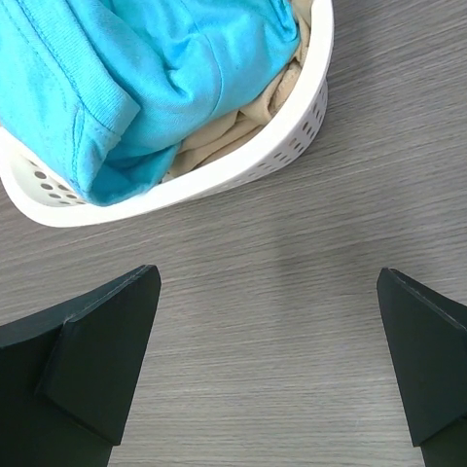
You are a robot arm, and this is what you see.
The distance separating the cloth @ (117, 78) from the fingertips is 0.10m.
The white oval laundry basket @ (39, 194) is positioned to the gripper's left.
